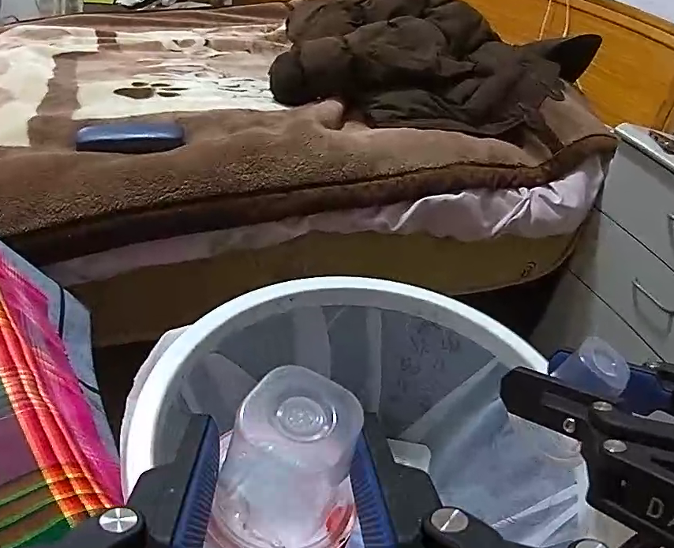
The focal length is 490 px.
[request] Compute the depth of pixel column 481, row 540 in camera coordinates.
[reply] 0.069 metres
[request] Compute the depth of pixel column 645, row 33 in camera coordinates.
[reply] 0.921 metres
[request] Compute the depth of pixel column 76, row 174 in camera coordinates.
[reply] 0.464 metres
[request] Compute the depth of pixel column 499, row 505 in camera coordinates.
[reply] 0.273 metres
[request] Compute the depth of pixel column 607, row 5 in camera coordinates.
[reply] 0.995 metres
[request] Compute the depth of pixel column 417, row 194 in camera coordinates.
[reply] 0.653 metres
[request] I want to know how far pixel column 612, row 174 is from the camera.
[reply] 0.758 metres
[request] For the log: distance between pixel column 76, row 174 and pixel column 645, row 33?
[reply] 1.250 metres
